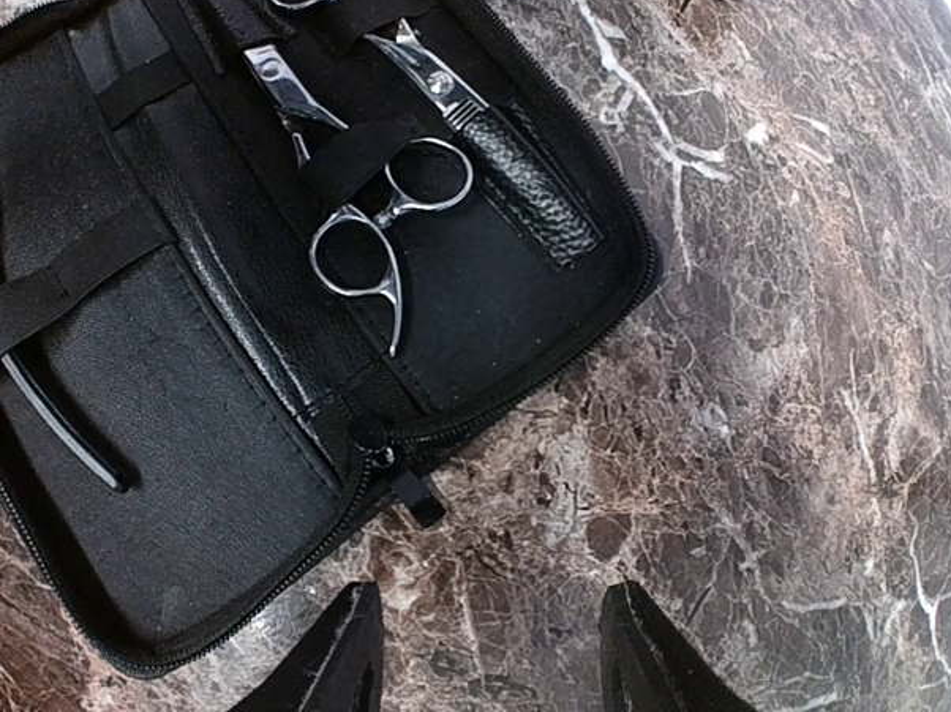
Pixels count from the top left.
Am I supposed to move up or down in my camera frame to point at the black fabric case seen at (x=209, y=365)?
up

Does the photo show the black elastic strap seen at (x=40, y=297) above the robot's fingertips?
yes

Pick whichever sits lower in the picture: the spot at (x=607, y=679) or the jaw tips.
the spot at (x=607, y=679)

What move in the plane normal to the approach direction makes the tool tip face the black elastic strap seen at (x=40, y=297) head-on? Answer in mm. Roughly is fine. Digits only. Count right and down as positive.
-131, -46

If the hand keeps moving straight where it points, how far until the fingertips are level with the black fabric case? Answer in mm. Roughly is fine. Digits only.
58

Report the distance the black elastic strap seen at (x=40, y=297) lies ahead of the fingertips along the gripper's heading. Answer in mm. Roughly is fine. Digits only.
49

